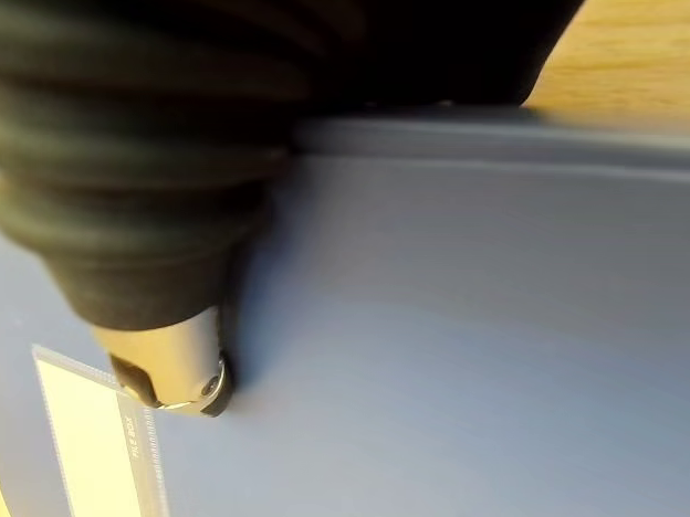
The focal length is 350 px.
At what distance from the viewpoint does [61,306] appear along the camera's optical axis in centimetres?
13.4

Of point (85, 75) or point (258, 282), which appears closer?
point (85, 75)

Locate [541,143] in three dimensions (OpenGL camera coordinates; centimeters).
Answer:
(3.6, 2.1, -6.8)

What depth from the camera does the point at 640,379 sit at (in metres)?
0.072

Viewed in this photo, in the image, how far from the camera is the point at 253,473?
0.389ft

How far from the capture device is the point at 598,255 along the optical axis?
71 millimetres

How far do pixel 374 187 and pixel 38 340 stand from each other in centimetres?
16.7

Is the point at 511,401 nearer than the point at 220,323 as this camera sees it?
Yes

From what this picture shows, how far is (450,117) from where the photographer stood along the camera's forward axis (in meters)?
0.074

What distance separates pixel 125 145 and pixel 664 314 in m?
0.105

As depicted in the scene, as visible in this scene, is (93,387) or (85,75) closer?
(85,75)

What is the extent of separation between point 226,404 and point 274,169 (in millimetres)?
80

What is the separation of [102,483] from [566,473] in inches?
7.74

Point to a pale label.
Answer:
[92,436]

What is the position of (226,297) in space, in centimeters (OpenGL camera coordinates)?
(-3.7, -1.2, -10.5)

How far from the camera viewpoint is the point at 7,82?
0.053 metres

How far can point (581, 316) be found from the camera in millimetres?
75

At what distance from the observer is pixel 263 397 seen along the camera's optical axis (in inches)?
4.26
